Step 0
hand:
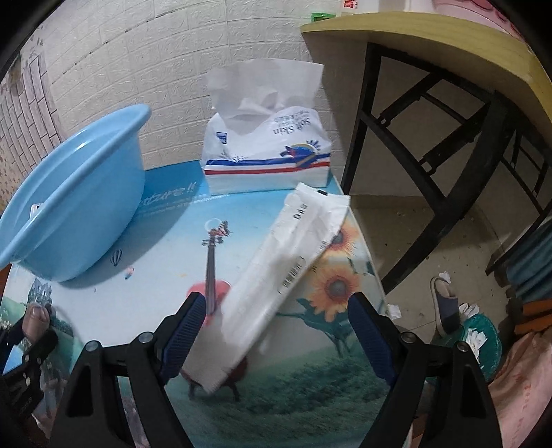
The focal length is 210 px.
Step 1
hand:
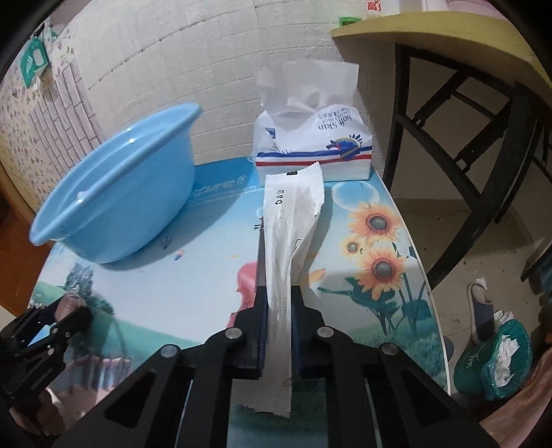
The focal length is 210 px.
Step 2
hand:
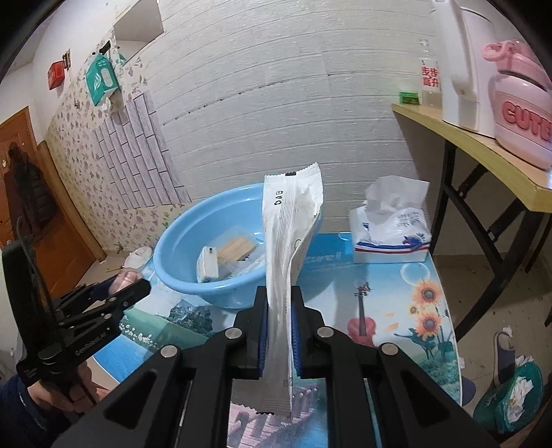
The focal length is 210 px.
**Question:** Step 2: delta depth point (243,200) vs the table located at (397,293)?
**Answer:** 15 cm

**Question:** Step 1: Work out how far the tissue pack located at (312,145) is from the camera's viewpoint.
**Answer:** 19 cm

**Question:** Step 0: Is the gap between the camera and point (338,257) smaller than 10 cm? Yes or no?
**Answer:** no

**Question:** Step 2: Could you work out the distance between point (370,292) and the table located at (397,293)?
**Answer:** 4 cm

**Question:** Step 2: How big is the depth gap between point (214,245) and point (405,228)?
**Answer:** 12 cm

